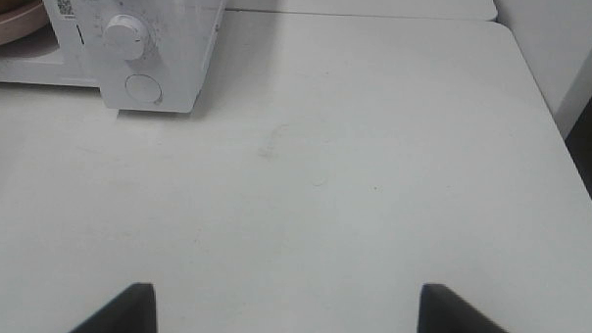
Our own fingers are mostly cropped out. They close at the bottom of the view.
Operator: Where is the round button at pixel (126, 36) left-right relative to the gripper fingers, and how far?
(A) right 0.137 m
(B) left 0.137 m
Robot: (B)
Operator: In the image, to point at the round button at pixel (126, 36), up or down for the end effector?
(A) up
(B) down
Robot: (A)
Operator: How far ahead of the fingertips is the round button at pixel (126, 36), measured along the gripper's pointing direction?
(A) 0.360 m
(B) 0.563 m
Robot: (A)
